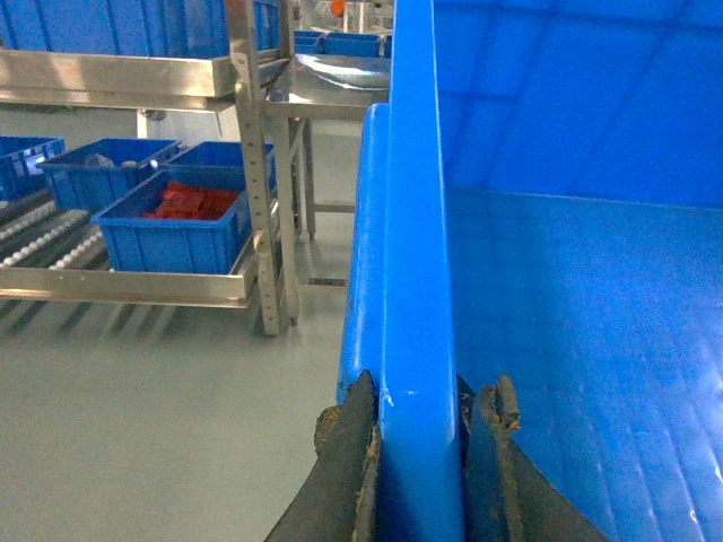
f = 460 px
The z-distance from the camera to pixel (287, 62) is 1.537 meters.
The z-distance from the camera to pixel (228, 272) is 1.279 meters.
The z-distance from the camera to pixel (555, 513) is 0.065 meters.
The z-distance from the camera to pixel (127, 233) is 1.201 meters.
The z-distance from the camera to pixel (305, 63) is 1.519 meters.
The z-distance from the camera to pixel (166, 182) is 1.574 meters.
